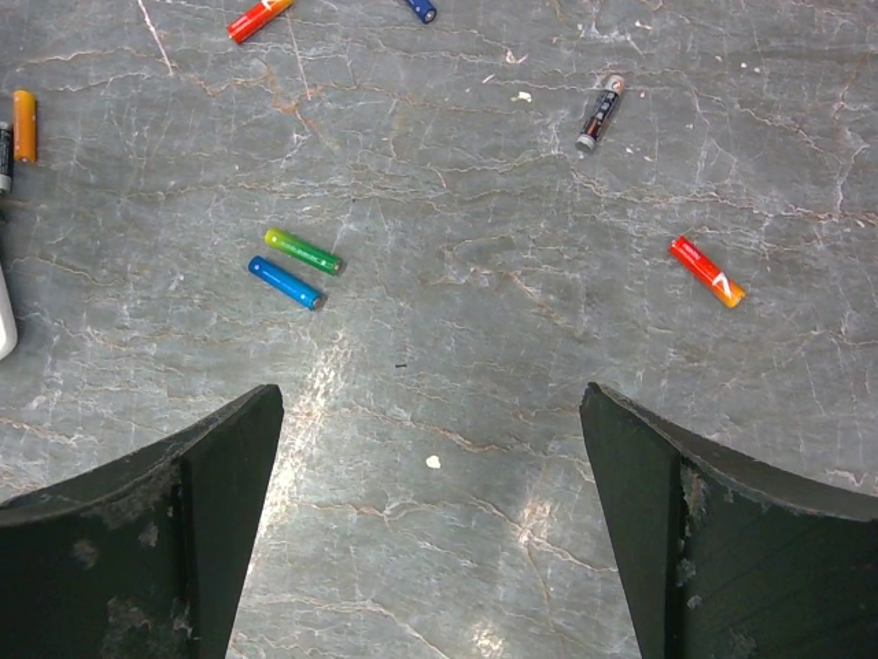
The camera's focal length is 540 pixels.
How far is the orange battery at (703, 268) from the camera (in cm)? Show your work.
Actual span: about 4.3 cm
Opposite edges: (674, 240), (739, 301)
Span in pixels = sqrt((739 - 674)^2 + (301 - 240)^2) = 89 px
Distance from the camera = focal length * actual span / span in pixels = 540 * 4.3 / 89 = 26.1 cm
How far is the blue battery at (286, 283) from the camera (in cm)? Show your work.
Actual span: about 4.4 cm
Opposite edges: (252, 262), (322, 305)
Span in pixels = sqrt((322 - 252)^2 + (305 - 262)^2) = 82 px
Distance from the camera = focal length * actual span / span in pixels = 540 * 4.4 / 82 = 29.0 cm
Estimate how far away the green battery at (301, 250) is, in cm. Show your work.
Actual span: about 4.6 cm
Opposite edges: (266, 233), (342, 269)
Span in pixels = sqrt((342 - 266)^2 + (269 - 233)^2) = 84 px
Distance from the camera = focal length * actual span / span in pixels = 540 * 4.6 / 84 = 29.6 cm
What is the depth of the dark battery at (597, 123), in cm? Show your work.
Actual span: about 4.1 cm
Opposite edges: (584, 150), (620, 78)
Span in pixels = sqrt((620 - 584)^2 + (150 - 78)^2) = 80 px
Distance from the camera = focal length * actual span / span in pixels = 540 * 4.1 / 80 = 27.7 cm
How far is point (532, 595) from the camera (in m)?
0.258
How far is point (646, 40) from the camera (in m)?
0.292
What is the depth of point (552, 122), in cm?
29.1
